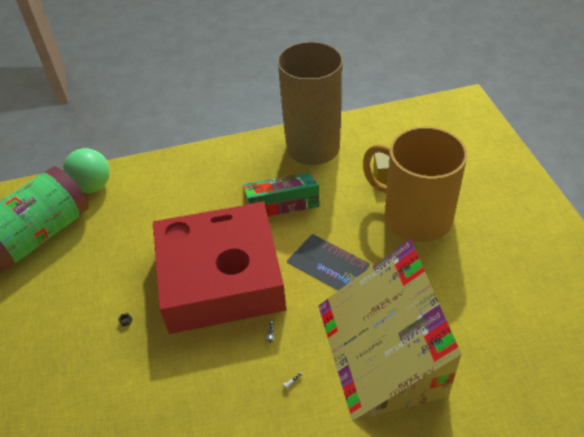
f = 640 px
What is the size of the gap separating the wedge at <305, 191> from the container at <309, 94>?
0.6 inches
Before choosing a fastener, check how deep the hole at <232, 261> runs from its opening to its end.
1.7 inches
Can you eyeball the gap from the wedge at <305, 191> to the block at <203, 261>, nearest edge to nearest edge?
0.7 inches
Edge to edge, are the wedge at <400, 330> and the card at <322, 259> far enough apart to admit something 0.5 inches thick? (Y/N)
N
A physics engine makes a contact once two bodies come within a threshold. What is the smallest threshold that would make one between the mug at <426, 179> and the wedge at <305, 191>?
2.3 inches
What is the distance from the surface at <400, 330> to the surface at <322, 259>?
6.4 inches
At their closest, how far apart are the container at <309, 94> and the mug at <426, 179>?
2.9 inches
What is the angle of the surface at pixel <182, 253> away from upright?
90°
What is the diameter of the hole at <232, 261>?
1.5 inches
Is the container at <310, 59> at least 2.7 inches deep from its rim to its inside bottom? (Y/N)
Y
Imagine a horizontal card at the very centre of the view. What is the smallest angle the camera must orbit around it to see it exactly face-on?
43°
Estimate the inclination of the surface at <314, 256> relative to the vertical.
90°
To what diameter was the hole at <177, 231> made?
1.1 inches
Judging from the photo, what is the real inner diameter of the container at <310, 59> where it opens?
3.0 inches
